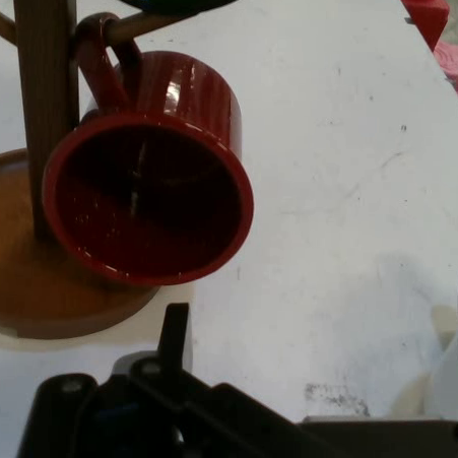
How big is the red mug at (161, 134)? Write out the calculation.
True size ≈ 12.4 cm
Edges: (129, 282), (179, 54)
Size in the image = sqrt((179 - 129)^2 + (282 - 54)^2) = 233 px
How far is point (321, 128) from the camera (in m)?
0.520
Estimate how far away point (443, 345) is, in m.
0.363
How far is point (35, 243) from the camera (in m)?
0.366
